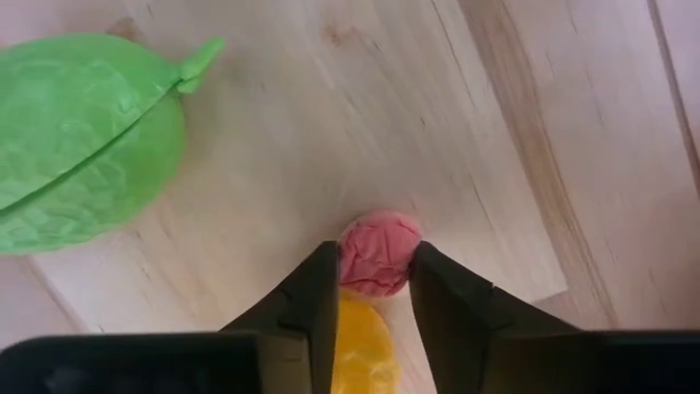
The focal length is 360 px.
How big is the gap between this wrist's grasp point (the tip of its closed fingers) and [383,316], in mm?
33

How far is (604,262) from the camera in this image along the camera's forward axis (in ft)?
0.383

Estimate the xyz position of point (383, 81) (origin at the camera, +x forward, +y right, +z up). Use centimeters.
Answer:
(10.8, 1.0, 3.5)

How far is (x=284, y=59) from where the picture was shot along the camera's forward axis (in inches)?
4.31

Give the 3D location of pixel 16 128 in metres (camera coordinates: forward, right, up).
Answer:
(0.074, -0.070, 0.014)

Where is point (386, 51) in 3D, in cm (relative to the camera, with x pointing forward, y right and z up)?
(10.6, 1.1, 4.3)

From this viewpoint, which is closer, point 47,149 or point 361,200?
point 47,149

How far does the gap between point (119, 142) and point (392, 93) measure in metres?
0.074

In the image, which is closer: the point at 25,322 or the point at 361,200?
the point at 361,200

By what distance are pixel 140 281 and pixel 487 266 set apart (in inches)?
5.15

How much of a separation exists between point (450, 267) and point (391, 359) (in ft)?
0.139

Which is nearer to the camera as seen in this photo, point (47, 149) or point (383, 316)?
point (47, 149)

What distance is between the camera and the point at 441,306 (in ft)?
0.259

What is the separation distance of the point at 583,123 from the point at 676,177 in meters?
0.033

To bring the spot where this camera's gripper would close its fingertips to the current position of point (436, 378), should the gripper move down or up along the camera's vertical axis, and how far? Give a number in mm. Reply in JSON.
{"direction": "down", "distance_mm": 25}

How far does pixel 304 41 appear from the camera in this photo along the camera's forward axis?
107 mm

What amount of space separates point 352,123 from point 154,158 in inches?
2.24

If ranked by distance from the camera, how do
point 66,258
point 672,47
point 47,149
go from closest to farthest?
1. point 47,149
2. point 672,47
3. point 66,258

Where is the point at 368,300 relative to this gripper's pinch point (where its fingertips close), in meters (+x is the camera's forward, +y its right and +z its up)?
(0.012, -0.004, -0.017)

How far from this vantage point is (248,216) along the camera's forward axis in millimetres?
125

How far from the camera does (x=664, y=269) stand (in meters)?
0.115

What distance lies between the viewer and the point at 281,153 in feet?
0.386

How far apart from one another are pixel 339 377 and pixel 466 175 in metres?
0.072

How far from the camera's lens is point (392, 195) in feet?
0.387

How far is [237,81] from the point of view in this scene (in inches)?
4.42

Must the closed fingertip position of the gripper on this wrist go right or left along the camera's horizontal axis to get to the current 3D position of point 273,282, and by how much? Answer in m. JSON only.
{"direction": "left", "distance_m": 0.038}

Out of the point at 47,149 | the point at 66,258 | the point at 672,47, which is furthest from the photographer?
the point at 66,258
